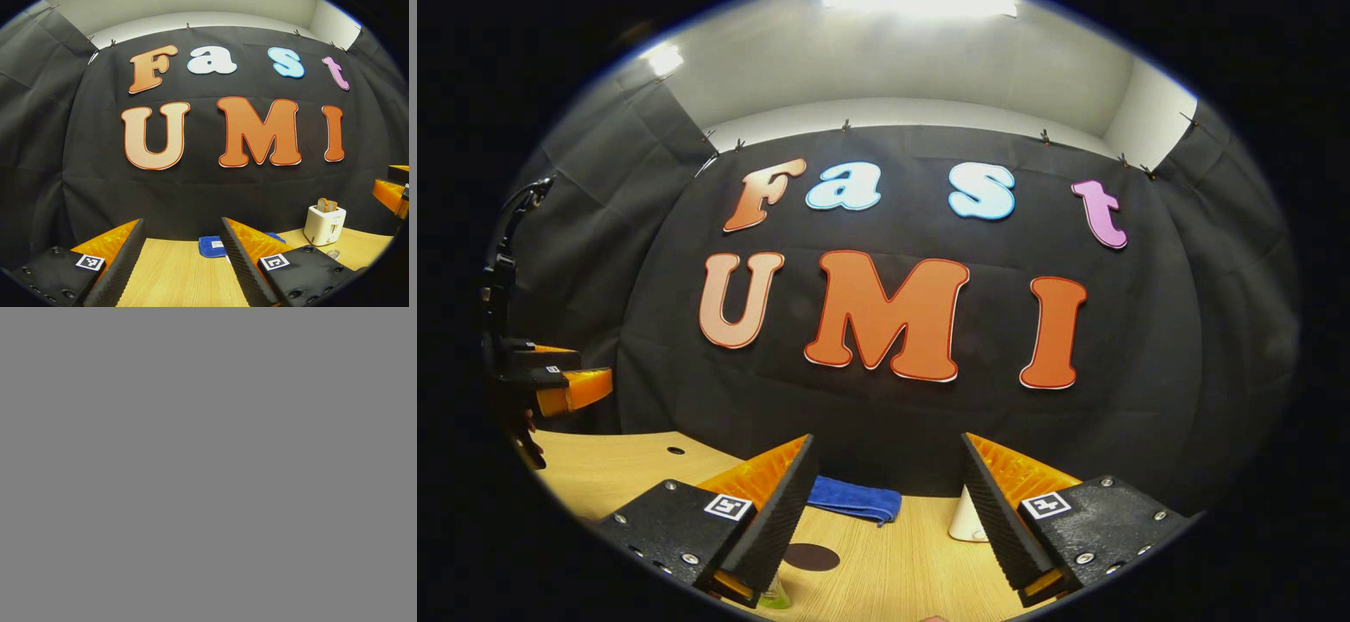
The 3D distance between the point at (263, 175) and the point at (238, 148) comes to 16.6 cm.
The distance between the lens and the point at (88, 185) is 57.2 cm.
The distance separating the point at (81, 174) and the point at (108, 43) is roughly 97.2 cm.
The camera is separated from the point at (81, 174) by 56.5 cm.
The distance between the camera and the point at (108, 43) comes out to 68.0 cm.
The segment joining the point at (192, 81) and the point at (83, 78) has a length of 62.6 cm.
